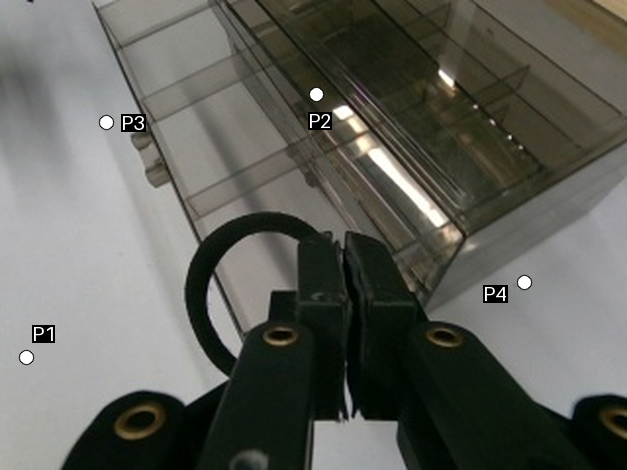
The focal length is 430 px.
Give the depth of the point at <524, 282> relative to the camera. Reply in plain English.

Along the camera's viewing axis, the point at <524, 282> is 25.2 cm out.

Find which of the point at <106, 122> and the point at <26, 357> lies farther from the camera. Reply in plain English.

In this photo, of the point at <106, 122> and the point at <26, 357>, the more distant one is the point at <106, 122>.

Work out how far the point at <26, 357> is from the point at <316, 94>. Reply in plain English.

The point at <26, 357> and the point at <316, 94> are 23.0 cm apart.

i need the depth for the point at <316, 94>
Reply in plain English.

The picture puts the point at <316, 94> at a depth of 22.2 cm.

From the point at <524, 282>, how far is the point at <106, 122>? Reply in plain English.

From the point at <524, 282> to the point at <106, 122> it is 32.0 cm.

